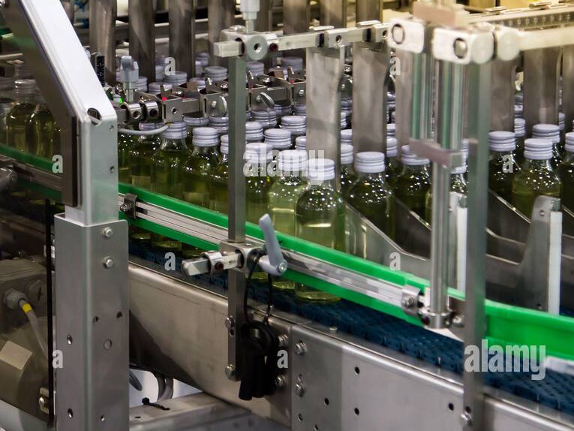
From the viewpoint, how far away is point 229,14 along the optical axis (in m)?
3.03

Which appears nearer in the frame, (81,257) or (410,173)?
(81,257)

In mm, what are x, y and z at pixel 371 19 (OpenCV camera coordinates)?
(212, -495, 3374)

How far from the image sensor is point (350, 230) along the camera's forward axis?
84.5 inches

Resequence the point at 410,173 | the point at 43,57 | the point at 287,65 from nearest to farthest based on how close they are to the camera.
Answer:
1. the point at 43,57
2. the point at 410,173
3. the point at 287,65

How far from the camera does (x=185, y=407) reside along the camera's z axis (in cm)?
224

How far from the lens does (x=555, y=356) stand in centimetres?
181

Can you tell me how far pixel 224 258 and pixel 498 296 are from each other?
1.39 feet

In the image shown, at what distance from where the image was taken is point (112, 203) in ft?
6.49

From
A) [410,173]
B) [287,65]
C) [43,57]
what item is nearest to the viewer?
[43,57]

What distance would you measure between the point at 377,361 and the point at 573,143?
53cm

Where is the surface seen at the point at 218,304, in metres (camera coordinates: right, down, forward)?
(-0.11, 0.15, 2.22)

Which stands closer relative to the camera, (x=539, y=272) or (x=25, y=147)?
(x=539, y=272)

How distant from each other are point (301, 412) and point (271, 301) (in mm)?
182

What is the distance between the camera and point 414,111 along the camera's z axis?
1.75 m

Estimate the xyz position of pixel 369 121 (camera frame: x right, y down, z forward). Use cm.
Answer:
(14, -16, 225)

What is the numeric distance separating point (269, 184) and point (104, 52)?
26.4 inches

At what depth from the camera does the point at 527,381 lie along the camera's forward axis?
1850 millimetres

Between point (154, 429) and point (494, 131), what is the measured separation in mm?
748

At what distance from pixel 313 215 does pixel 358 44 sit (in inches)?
11.6

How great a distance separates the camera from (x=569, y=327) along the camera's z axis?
1.78m

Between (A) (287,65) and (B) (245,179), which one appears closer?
(B) (245,179)

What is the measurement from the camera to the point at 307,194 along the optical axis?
2.17 metres
